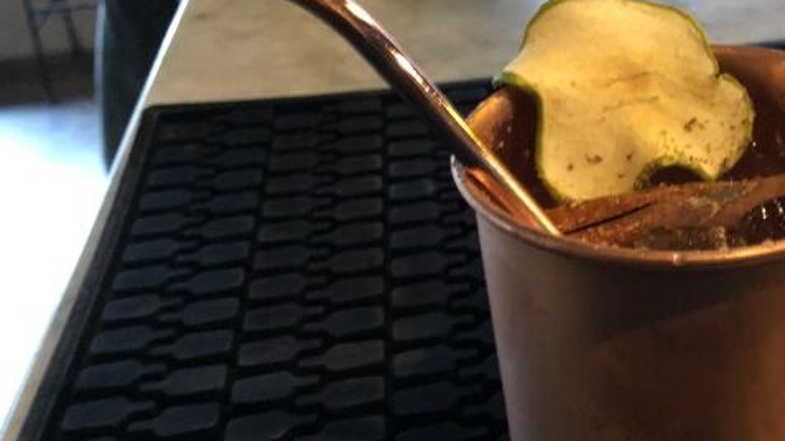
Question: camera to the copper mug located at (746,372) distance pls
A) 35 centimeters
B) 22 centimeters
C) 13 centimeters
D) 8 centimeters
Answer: A

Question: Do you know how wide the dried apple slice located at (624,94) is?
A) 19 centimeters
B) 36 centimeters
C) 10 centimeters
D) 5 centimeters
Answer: D

